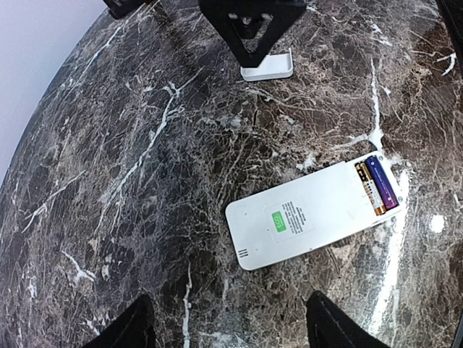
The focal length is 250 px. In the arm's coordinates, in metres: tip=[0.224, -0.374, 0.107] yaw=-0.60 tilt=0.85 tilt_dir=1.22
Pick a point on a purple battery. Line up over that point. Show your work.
Purple battery: pixel (385, 188)
Where the gripper would land: (264, 290)
Offset right in the picture ~ 0.100 m
Offset up in the picture ~ 0.066 m
Picture right, in the arm's axes = (cos(yaw), sin(yaw)) = (cos(-0.60), sin(-0.60)) = (0.825, -0.565)
Picture up, in the arm's axes = (-sin(yaw), cos(yaw)) = (0.565, 0.825)
Move = offset right * picture right + offset up * picture up = 0.100 * (0.825, -0.565) + 0.066 * (0.565, 0.825) = (0.120, -0.002) m
Goal = tip + move = (0.224, -0.374) + (0.120, -0.002) = (0.344, -0.376) m
Distance to move = sqrt(0.120**2 + (-0.002)**2) = 0.120 m
Lined up before the move (within 0.02 m)? 0.120 >= 0.02, so no
